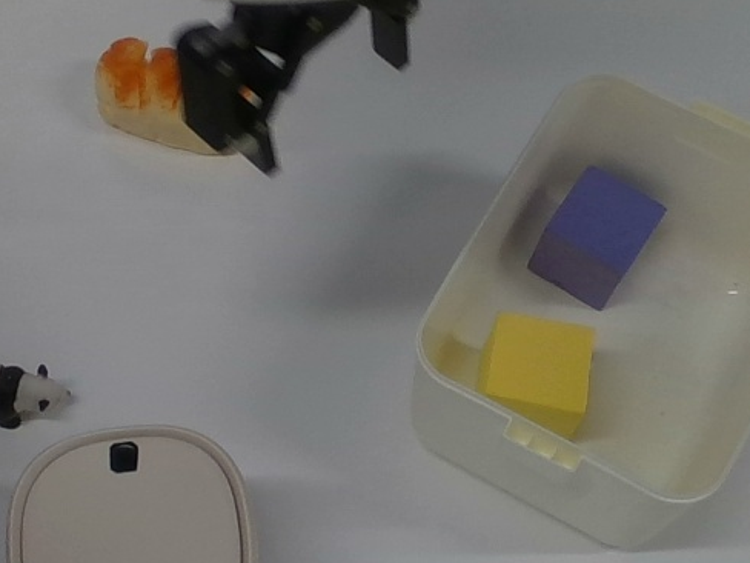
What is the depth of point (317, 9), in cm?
61.6
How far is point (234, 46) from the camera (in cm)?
61.3
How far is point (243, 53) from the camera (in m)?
0.643
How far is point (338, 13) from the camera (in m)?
0.639
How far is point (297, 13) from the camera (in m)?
0.616
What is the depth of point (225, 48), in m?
0.608
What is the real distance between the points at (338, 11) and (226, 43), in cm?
6.3
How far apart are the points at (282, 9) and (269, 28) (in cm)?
1.0
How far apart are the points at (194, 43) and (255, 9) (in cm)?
3.1
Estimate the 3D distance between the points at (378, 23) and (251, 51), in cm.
8.5
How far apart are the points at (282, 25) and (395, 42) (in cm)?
10.2
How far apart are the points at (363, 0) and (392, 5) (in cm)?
2.9
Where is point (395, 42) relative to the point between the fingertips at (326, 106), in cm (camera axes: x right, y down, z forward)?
3.5, -3.1, -0.9
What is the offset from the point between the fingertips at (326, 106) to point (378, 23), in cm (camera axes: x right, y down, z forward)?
2.6, -4.1, -0.8
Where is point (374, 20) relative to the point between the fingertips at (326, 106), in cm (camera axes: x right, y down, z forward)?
2.4, -4.3, -0.7
